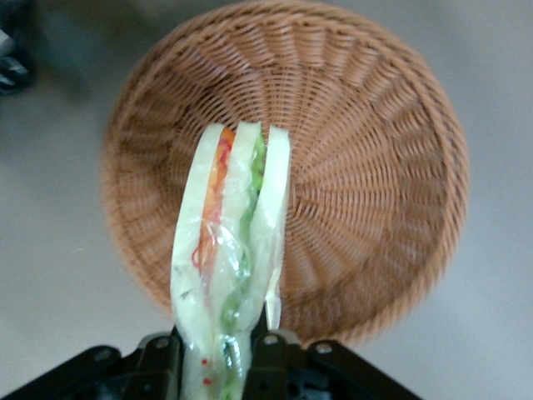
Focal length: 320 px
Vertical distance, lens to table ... 30.3 cm.
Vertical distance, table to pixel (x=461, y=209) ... 5.4 cm.
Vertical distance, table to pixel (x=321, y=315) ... 3.3 cm.
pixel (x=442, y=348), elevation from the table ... 0.0 cm.
